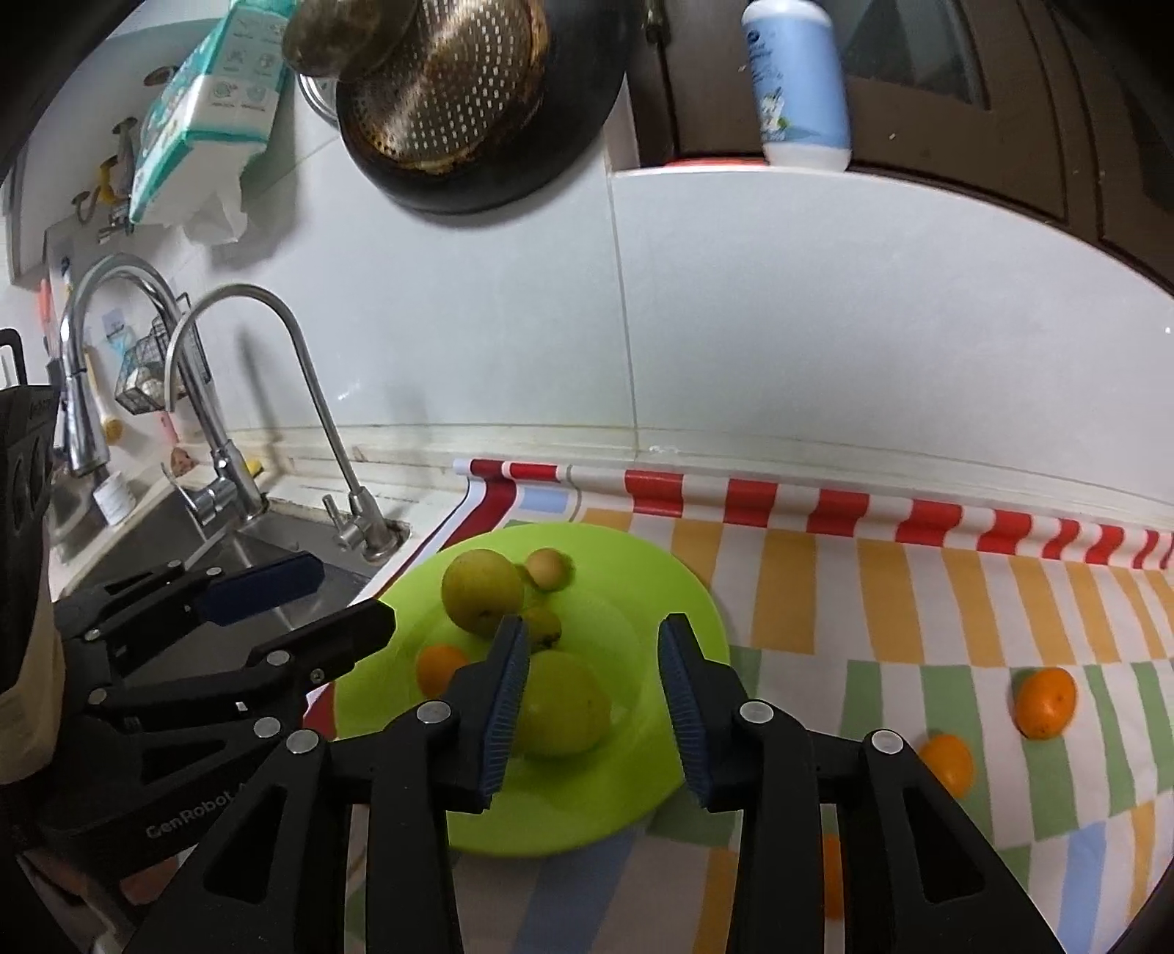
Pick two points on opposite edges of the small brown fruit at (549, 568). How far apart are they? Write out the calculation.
Physical size ≈ 2.8 cm
Opposite edges: (542, 548), (557, 590)
Size in pixels = √((557 − 542)² + (590 − 548)²) = 45 px
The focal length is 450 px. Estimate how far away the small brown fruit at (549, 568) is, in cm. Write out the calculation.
Depth = focal length × physical size / size in pixels = 450 × 2.8 / 45 = 28.0 cm
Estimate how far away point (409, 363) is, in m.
0.370
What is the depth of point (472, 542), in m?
0.312
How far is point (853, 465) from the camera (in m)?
0.284
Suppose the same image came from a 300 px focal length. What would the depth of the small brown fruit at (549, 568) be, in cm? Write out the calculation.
Depth = focal length × physical size / size in pixels = 300 × 2.8 / 45 = 18.7 cm
